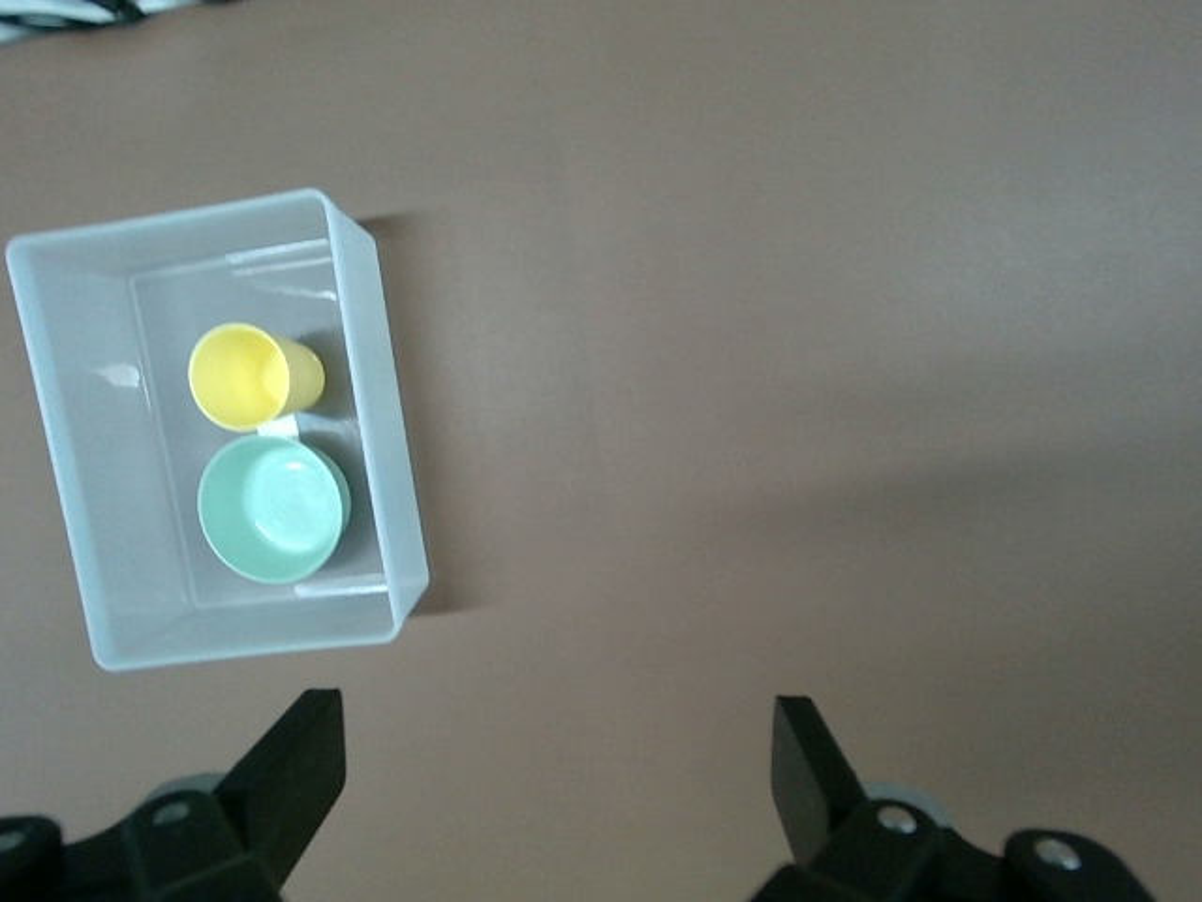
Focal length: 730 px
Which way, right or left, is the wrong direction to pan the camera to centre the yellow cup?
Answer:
right
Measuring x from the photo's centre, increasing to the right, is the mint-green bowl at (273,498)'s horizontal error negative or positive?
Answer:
negative
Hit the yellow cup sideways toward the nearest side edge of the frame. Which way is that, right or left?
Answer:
left
